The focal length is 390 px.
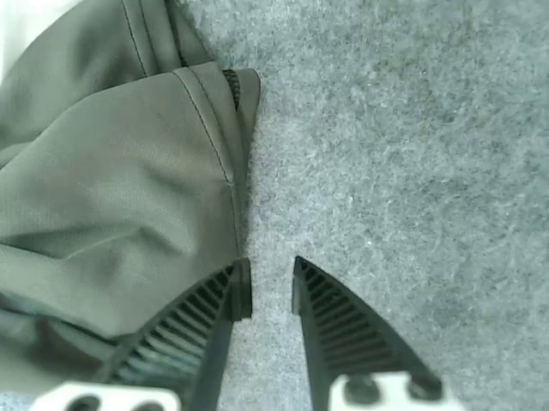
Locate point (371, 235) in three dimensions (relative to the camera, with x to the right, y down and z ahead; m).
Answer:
(0.058, 0.018, 0.229)

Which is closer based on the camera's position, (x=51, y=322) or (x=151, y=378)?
(x=151, y=378)

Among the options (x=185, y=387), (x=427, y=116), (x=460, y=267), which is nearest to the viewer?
(x=185, y=387)

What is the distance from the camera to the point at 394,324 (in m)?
0.25

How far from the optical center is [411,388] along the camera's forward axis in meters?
0.07

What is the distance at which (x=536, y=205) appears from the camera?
0.22 meters

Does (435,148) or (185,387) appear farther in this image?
(435,148)

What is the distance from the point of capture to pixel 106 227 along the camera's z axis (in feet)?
0.59

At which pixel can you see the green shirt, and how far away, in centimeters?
(111, 196), 17.5 centimeters

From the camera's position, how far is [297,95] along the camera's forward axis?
20.7cm

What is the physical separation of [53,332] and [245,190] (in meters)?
0.12

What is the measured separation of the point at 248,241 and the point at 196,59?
104 millimetres

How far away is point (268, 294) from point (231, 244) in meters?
0.06

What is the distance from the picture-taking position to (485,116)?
8.22 inches

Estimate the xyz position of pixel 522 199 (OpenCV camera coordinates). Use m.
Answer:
(0.143, -0.003, 0.222)

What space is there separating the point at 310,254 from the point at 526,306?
0.456 feet

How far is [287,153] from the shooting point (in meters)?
0.22

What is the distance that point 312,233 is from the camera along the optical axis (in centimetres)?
22.9
